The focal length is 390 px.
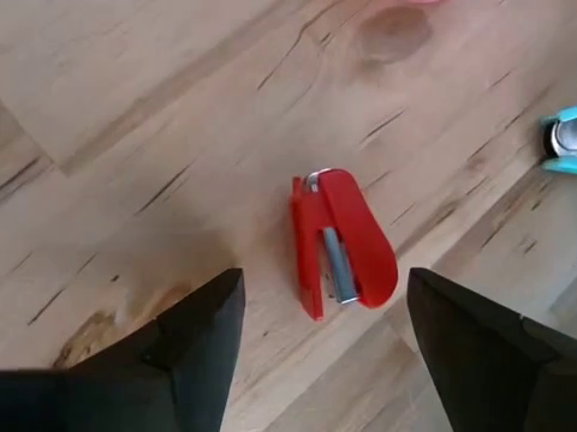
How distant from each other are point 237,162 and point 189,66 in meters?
0.029

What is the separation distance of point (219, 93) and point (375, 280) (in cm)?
6.7

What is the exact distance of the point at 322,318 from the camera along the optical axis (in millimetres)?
118

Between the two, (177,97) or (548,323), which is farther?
(548,323)

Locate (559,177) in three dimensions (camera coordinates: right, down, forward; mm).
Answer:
(101, -15, 142)

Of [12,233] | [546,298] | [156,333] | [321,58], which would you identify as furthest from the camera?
[546,298]

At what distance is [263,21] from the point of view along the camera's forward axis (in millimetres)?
113

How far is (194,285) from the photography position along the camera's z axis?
0.356ft

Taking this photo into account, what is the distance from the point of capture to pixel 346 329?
0.120 m

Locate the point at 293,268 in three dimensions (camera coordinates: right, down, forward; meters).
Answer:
(0.002, 0.016, 0.116)

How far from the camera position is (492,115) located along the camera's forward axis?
13.4 cm

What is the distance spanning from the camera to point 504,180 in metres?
0.136

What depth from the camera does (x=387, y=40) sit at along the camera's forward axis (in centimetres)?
12.4

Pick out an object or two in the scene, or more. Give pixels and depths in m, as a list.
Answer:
- small red stapler [341,245]: 0.103 m

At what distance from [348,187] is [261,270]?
35mm

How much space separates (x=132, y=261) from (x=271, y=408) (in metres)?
0.058

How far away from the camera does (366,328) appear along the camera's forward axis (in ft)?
0.400

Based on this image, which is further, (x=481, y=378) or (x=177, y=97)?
(x=177, y=97)
